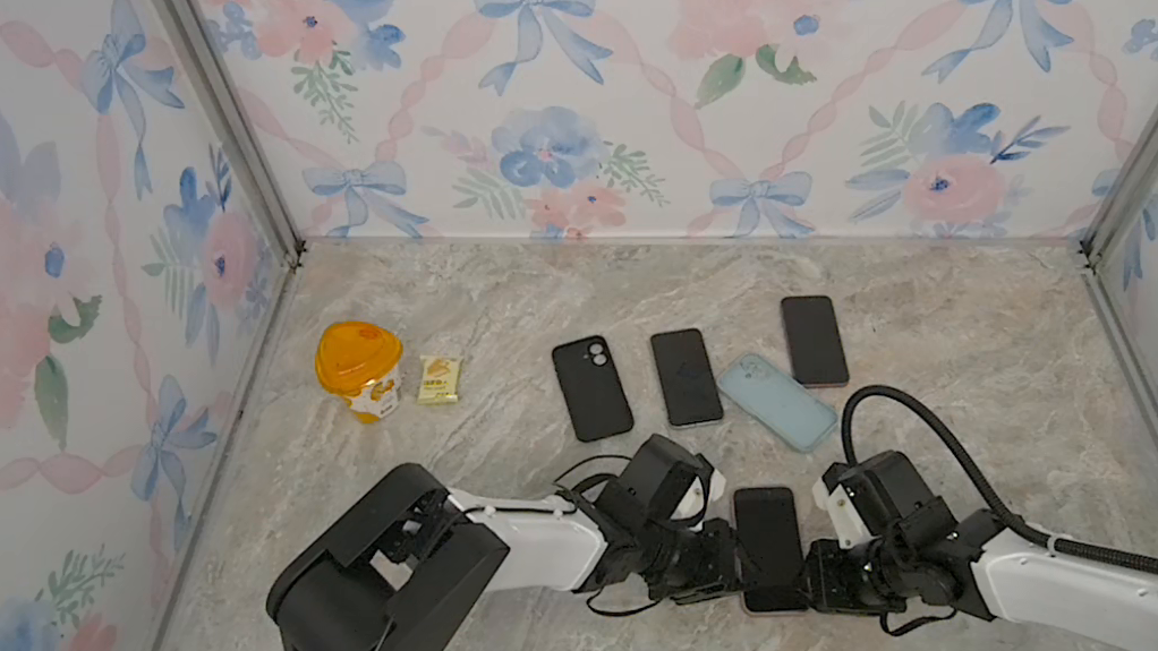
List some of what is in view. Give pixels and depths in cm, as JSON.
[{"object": "black phone", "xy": [817, 358], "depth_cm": 109.7}, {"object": "black phone", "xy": [689, 386], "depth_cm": 109.1}, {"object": "small yellow snack packet", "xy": [440, 375], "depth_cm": 106.9}]
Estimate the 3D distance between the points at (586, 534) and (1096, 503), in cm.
64.6
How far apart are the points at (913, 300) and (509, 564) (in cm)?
81.8
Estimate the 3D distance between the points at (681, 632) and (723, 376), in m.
0.33
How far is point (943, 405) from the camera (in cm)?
106.3
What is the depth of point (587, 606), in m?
0.80
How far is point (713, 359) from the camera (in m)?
1.10
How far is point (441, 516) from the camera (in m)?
0.55
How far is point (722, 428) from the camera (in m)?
1.04
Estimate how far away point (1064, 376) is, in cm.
109.2
